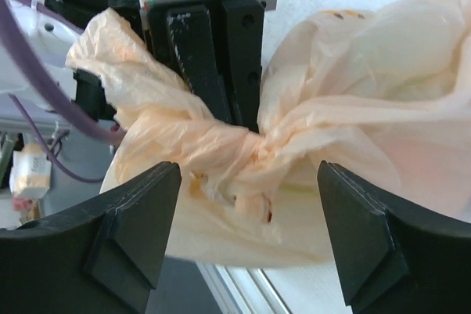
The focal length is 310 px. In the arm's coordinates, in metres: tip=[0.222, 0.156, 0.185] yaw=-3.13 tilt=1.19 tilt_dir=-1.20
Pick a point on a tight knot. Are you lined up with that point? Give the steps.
Tight knot: pixel (228, 144)
Going straight down, the gripper lands at: (377, 173)
Offset right in the picture ≈ -0.012 m
Offset up in the picture ≈ 0.010 m
Picture right, in the arm's axes = (cos(yaw), sin(yaw)) = (cos(-3.13), sin(-3.13)) = (-1.000, -0.012)
Picture up, in the arm's axes = (-sin(yaw), cos(yaw)) = (0.012, -1.000)
Move = offset right × picture right + offset up × picture up = -0.012 × (-1.000, -0.012) + 0.010 × (0.012, -1.000) = (0.012, -0.010) m
Target = tip + move = (0.222, 0.156) + (0.012, -0.010) = (0.234, 0.146) m
Distance to move = √(0.012² + (-0.010)²) = 0.016 m
Lined up (within 0.02 m)? 0.016 < 0.02, so yes
